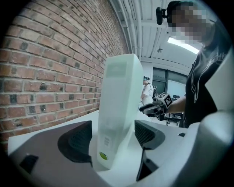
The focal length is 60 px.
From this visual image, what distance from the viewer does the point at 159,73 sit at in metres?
2.600

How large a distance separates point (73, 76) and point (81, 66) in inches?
4.33

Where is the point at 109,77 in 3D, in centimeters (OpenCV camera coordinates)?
(-1.0, -2.1, 7.3)

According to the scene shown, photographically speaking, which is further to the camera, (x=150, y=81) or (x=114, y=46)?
(x=150, y=81)

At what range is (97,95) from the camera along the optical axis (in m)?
0.636

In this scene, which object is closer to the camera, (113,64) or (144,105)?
(113,64)

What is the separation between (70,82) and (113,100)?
0.401 m

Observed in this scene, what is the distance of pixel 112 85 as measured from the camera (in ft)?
0.234

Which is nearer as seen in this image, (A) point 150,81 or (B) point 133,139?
(B) point 133,139

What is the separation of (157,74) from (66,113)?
371.8 cm

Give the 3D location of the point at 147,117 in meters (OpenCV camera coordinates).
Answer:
(0.383, 0.300, 0.635)

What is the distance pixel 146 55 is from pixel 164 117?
121.63 inches

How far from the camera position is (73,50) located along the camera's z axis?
0.867ft

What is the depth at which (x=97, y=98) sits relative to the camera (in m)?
0.635

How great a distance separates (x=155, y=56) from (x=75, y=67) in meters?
3.262

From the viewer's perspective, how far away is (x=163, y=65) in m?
2.214

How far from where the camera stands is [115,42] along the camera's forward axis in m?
0.782

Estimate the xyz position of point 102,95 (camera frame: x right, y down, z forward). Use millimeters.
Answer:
(-20, 3, 76)

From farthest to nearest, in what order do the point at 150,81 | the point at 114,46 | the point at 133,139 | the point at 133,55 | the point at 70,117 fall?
the point at 150,81 → the point at 114,46 → the point at 70,117 → the point at 133,139 → the point at 133,55

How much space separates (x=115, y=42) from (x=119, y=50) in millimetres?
237

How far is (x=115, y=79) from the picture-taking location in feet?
0.230

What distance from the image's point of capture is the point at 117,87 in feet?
0.227

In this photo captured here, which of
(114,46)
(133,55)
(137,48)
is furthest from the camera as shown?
(137,48)
